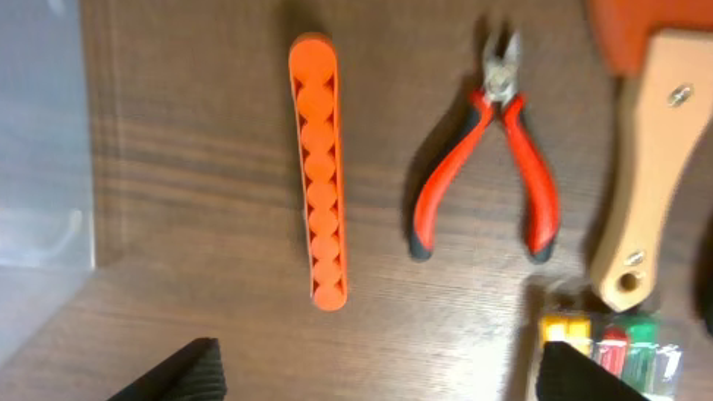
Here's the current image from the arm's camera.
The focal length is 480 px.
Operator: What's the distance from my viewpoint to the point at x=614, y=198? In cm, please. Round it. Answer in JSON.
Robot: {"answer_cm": 23}
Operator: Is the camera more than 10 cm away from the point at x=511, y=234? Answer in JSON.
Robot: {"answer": true}
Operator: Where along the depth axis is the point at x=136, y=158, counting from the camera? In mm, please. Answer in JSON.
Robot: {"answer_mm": 227}
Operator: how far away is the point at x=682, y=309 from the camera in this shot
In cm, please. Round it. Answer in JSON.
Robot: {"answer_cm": 24}
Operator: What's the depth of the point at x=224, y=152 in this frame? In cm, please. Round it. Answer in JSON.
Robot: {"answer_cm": 22}
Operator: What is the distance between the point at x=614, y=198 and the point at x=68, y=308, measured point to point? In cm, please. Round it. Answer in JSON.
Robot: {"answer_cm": 28}
